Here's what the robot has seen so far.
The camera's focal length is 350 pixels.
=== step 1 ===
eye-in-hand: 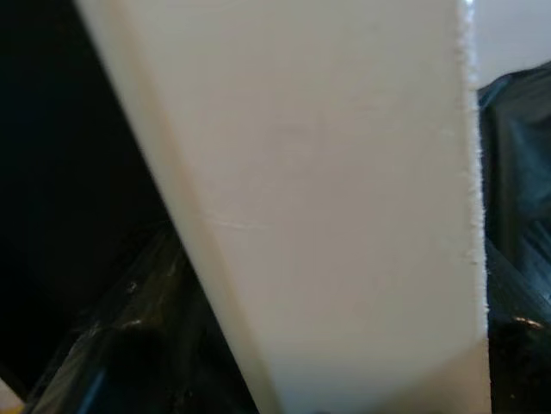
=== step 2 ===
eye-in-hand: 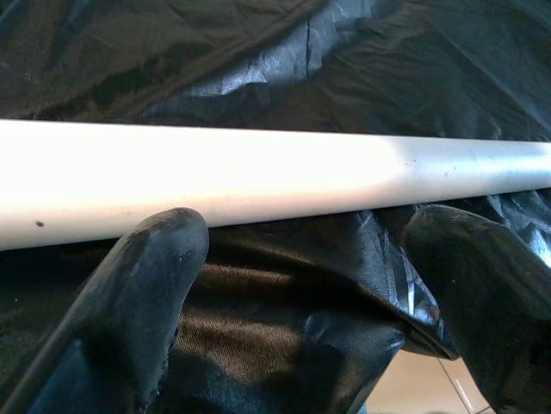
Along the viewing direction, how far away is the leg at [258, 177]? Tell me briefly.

Seen from the camera, the leg at [258, 177] lies at a depth of 4.8 inches.

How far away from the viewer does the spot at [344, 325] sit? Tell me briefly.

The depth of the spot at [344, 325] is 5.0 inches.

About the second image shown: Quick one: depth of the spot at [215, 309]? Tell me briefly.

The z-distance from the camera to the spot at [215, 309] is 4.7 inches.

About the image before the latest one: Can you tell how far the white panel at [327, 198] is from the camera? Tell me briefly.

The depth of the white panel at [327, 198] is 2.1 inches.

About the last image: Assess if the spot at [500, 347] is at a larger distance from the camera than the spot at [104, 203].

no

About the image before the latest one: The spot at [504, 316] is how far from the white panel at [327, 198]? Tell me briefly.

The distance of the white panel at [327, 198] from the spot at [504, 316] is about 1.4 inches.

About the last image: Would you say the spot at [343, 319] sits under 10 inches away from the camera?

yes

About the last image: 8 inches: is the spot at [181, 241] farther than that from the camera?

no

